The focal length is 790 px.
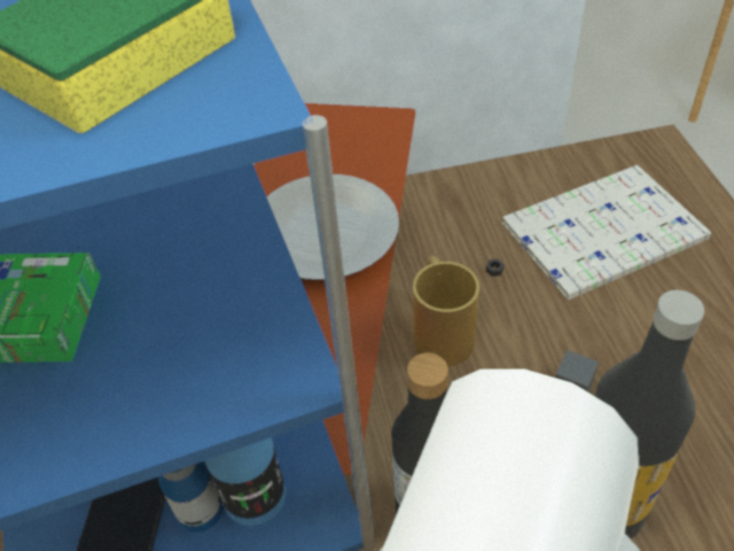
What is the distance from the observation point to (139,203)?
2.273 feet

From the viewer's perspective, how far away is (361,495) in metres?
0.644

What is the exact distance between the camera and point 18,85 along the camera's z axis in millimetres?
382

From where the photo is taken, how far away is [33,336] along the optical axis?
56.2 centimetres

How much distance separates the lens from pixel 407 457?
636mm

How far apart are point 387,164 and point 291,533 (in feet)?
1.780

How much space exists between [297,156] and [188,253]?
0.492m

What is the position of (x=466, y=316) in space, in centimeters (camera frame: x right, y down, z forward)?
(10.2, 4.2, 80.7)

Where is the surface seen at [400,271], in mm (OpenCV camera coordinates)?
(42, -5, 961)

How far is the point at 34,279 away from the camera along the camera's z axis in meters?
0.599

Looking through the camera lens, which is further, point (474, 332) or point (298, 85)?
point (298, 85)

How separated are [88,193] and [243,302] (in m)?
0.262

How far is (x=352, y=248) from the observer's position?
985 mm

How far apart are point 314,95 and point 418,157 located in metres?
0.258

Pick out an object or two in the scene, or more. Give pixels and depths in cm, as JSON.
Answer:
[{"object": "plate", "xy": [357, 223], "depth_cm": 101.5}, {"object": "bottle", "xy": [193, 497], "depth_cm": 69.2}, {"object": "mug", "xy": [440, 324], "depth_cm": 80.8}, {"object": "box", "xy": [31, 308], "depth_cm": 58.0}]

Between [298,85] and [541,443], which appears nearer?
[541,443]

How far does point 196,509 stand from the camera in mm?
707

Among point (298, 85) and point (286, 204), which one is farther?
point (298, 85)
